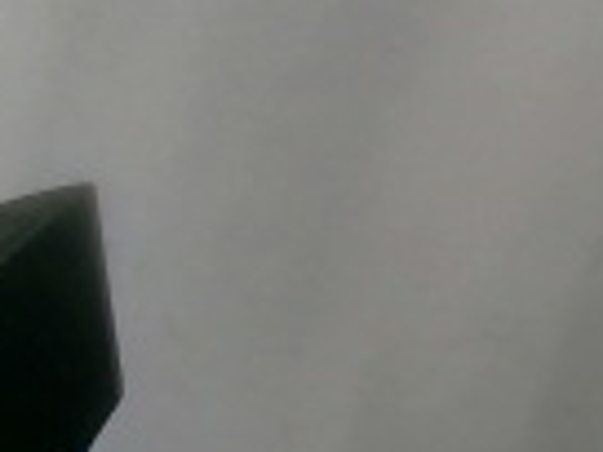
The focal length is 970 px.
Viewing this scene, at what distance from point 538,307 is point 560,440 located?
0.086 feet

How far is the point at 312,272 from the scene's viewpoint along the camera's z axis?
7.36 inches

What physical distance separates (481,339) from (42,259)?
110 millimetres

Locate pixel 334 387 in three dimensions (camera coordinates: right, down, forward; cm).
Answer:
(0.7, 3.1, 18.8)

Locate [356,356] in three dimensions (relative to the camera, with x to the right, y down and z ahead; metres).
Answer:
(0.011, 0.025, 0.187)

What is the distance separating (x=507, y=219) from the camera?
17.8 centimetres

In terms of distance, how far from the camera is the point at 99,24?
191 mm

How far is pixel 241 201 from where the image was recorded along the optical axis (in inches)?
7.42

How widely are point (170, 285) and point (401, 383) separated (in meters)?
0.049

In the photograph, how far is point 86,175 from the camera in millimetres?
194

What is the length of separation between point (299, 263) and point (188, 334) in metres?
0.026

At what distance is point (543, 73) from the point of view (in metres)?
0.173

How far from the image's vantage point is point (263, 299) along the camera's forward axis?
0.190 m

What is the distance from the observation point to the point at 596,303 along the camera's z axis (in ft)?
0.577

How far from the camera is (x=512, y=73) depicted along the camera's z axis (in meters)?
0.175

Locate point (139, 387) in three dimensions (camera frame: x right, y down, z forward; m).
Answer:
(-0.031, 0.032, 0.197)

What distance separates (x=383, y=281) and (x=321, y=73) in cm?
4.1

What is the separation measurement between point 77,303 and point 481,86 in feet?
0.341
